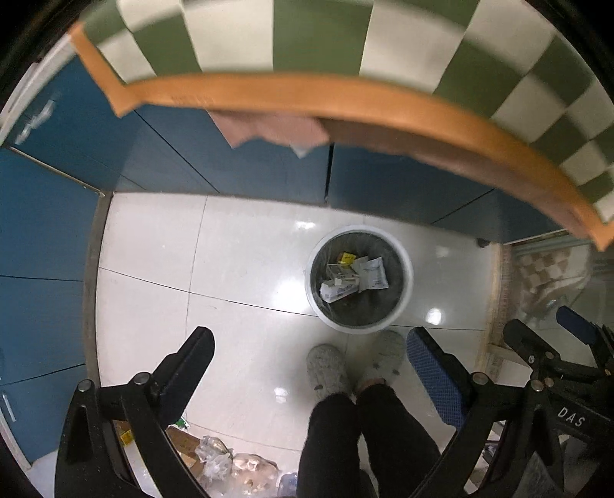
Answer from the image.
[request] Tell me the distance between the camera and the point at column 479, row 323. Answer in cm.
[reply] ~69.1 centimeters
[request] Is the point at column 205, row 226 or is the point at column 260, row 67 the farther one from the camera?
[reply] The point at column 205, row 226
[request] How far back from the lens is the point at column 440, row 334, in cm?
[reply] ~69.7 centimeters
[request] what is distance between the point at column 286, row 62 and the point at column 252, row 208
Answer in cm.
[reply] ~61.6 centimeters
